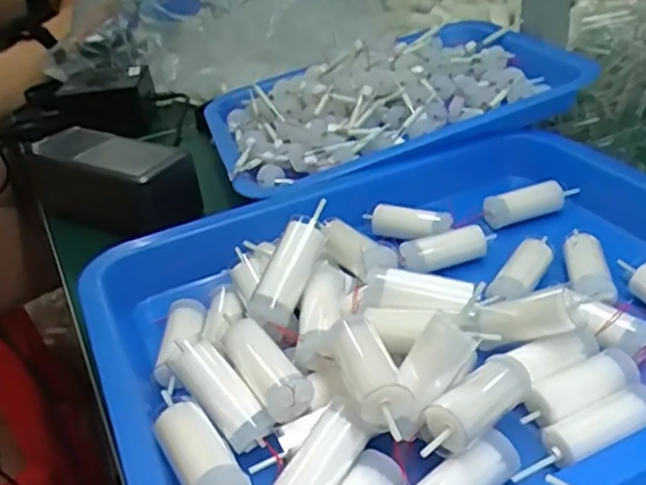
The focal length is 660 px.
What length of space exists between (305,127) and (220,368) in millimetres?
262

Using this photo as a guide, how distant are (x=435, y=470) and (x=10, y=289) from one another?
883 millimetres

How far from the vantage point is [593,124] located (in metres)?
0.528

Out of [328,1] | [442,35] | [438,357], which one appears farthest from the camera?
[328,1]

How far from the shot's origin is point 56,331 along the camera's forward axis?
1.287 m

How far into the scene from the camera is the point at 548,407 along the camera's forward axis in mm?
271

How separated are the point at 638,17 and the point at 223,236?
50.4cm

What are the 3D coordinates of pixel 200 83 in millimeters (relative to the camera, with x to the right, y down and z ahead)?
(-133, -172, 711)

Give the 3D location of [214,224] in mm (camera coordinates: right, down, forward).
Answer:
(-67, -11, 405)

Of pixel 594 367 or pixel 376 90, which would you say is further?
pixel 376 90

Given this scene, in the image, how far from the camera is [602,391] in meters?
0.276

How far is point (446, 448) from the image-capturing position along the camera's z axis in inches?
9.60

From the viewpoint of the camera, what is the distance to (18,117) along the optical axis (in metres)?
0.700

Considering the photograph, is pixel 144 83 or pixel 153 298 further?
pixel 144 83

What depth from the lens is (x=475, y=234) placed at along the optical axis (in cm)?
38.6

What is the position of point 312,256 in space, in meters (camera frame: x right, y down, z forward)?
(-0.005, 0.007, 0.316)

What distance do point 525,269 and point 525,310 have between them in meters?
0.066

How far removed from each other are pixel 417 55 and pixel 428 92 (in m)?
0.060

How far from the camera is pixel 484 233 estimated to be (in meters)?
0.387

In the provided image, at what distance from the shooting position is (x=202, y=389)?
0.889ft

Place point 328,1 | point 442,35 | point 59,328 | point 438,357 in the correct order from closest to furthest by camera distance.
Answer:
1. point 438,357
2. point 442,35
3. point 328,1
4. point 59,328

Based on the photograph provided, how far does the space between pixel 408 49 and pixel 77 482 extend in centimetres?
87.6

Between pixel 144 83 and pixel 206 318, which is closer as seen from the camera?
pixel 206 318
